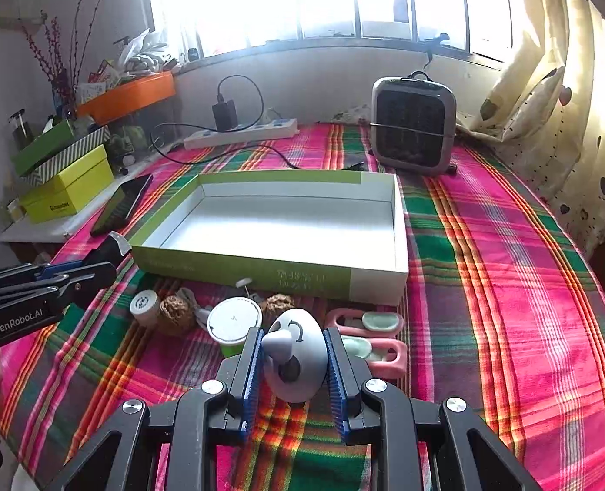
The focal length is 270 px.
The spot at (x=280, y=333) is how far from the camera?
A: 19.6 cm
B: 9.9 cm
B
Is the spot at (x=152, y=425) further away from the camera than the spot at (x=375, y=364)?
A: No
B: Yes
A
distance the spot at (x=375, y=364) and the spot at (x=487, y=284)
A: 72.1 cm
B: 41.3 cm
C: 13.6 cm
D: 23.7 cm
C
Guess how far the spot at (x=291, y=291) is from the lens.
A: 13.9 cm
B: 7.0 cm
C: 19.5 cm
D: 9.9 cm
C
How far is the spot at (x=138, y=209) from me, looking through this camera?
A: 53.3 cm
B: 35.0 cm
B
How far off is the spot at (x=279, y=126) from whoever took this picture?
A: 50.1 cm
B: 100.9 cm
A
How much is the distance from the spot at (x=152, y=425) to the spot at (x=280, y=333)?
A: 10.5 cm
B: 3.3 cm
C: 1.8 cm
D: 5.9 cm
D
